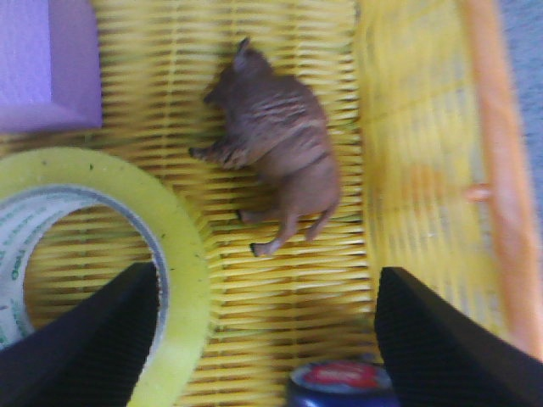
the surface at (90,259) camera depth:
21 centimetres
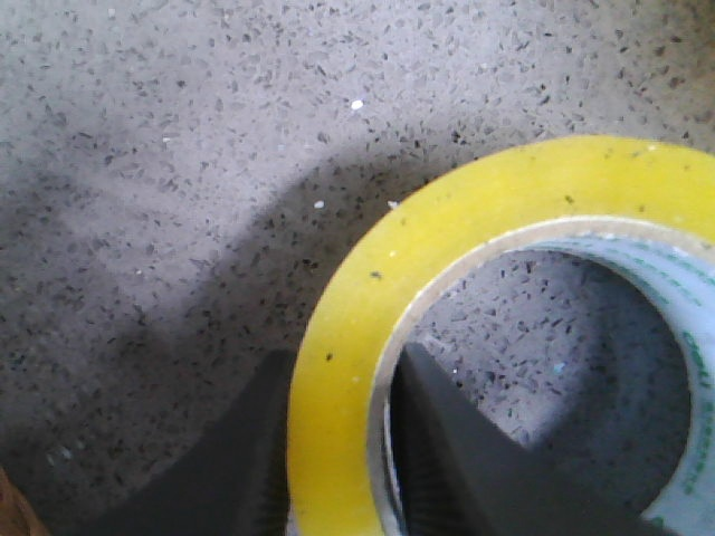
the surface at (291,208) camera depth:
14 centimetres
